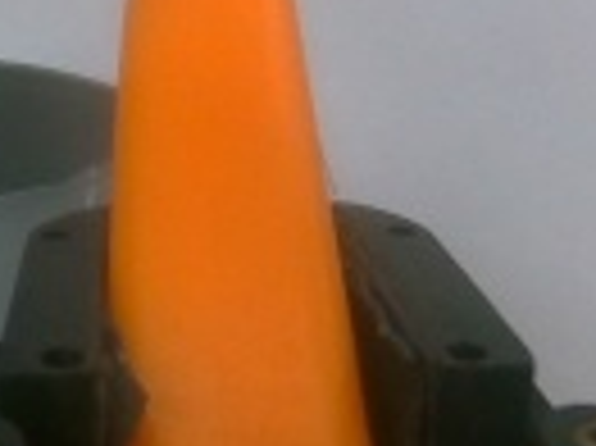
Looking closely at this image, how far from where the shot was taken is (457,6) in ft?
0.802

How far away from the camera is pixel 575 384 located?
0.168 meters

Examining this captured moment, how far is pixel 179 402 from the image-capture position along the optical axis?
0.081m

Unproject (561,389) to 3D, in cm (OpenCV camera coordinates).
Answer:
(4.1, 2.7, 16.7)

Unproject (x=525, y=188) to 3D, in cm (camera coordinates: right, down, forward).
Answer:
(4.2, -0.7, 20.0)

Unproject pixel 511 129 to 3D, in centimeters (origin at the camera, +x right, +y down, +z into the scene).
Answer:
(4.2, -1.9, 21.2)

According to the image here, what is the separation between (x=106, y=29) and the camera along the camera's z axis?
0.233 meters

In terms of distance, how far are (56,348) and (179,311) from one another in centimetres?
1.4

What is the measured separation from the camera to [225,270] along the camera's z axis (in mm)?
91

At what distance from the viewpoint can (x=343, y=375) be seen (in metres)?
0.085

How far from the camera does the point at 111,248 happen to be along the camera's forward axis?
0.097 m

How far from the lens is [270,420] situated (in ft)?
0.263

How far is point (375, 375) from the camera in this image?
0.086 metres
